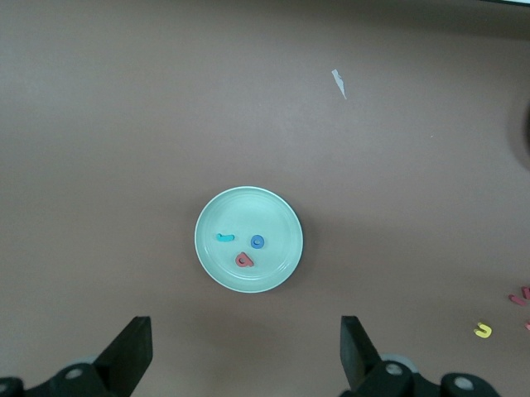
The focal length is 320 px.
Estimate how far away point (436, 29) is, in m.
0.526
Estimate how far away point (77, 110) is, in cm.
60.1
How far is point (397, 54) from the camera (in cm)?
53.7
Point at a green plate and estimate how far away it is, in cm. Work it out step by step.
Pixel: (243, 212)
Endpoints: (210, 201), (287, 278)
Size in the image = sqrt((287 - 210)^2 + (278 - 201)^2) = 109 px
Real size ≈ 19.7 cm
Depth = focal length * real size / size in the image = 320 * 19.7 / 109 = 57.8 cm
